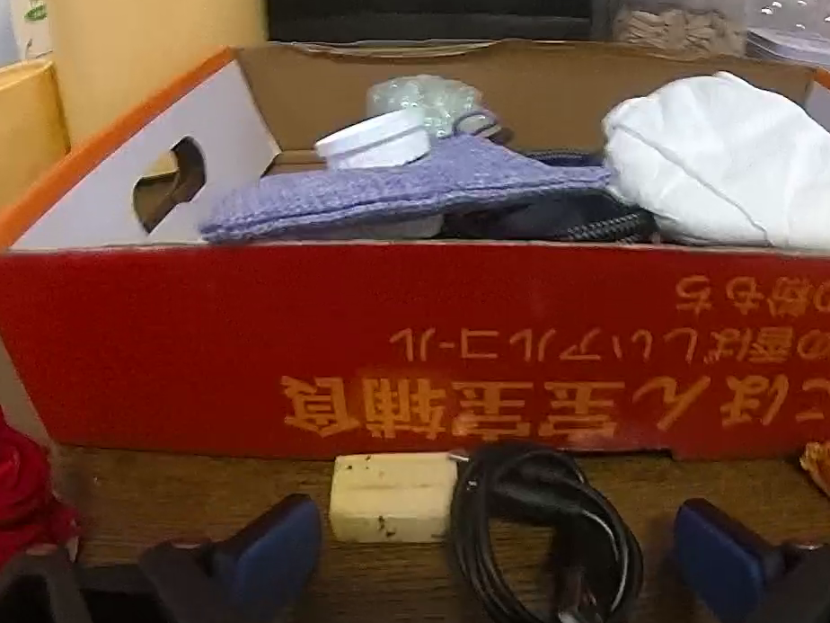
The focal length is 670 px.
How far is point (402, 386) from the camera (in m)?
0.160
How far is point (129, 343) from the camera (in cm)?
15.0
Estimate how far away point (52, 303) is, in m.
0.142
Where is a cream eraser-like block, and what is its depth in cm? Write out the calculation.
Location: (385, 495)
Opposite edges: (331, 497), (451, 497)
Size in the image = 451 - 331 = 120 px
Real size ≈ 2.9 cm
Distance from the camera = focal length * real size / size in the image = 670 * 2.9 / 120 = 16.2 cm
